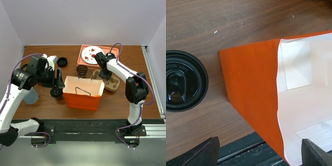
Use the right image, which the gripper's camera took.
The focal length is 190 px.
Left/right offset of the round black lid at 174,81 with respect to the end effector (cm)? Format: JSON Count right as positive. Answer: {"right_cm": -12.4}
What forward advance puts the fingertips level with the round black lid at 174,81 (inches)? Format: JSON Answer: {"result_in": 4.9}
